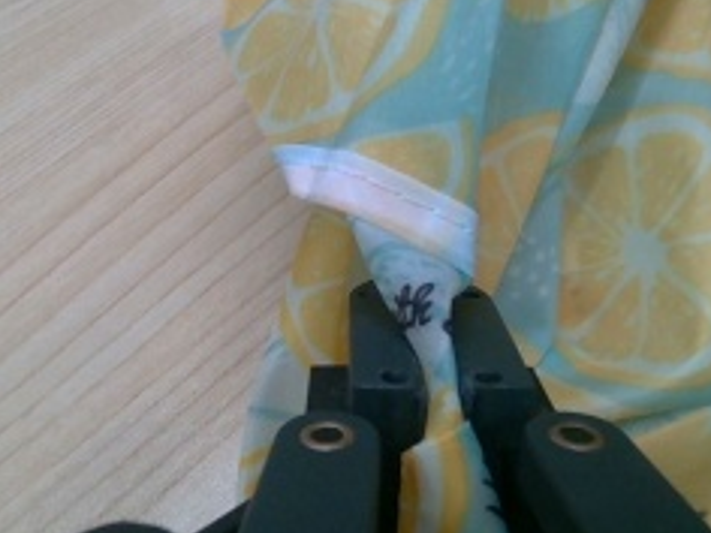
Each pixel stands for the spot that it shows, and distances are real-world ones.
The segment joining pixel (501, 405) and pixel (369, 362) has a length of 2 centimetres.
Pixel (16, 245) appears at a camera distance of 16 centimetres.
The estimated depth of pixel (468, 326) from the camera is 9 centimetres.
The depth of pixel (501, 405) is 8 centimetres.
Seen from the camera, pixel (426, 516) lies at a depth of 7 centimetres.
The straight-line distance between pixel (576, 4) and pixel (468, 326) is 5 centimetres.
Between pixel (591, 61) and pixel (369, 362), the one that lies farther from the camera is pixel (591, 61).
